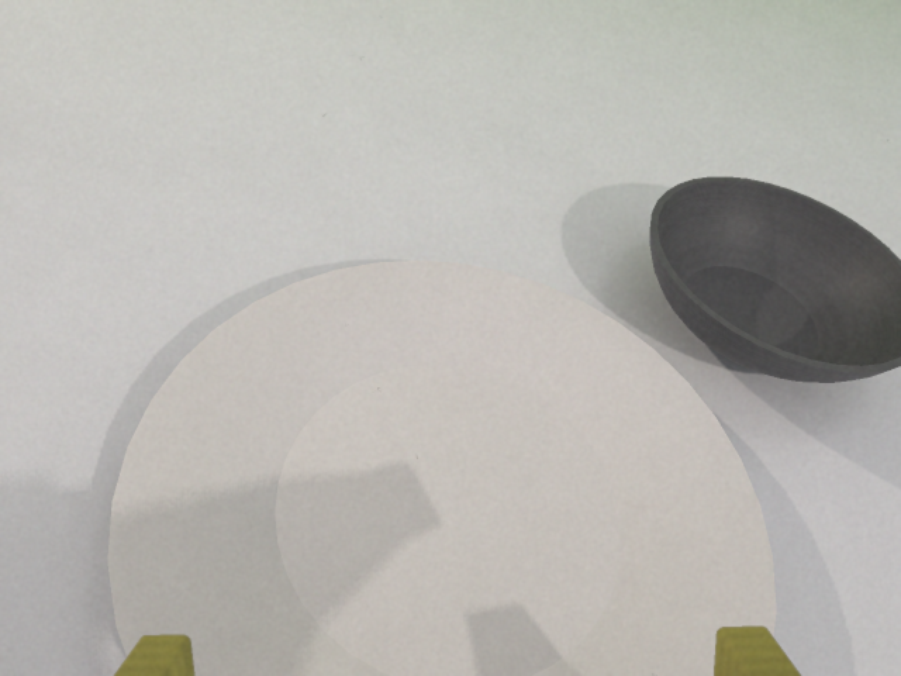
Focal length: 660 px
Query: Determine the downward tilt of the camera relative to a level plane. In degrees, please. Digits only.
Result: 47
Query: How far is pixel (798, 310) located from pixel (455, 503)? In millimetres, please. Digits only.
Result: 183
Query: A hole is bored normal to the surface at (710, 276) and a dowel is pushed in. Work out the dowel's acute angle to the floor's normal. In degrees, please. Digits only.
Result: 0
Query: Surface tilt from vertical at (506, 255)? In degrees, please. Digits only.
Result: 90
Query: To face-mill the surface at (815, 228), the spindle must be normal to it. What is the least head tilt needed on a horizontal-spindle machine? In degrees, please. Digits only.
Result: 27
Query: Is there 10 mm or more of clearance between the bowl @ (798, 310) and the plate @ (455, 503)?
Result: yep
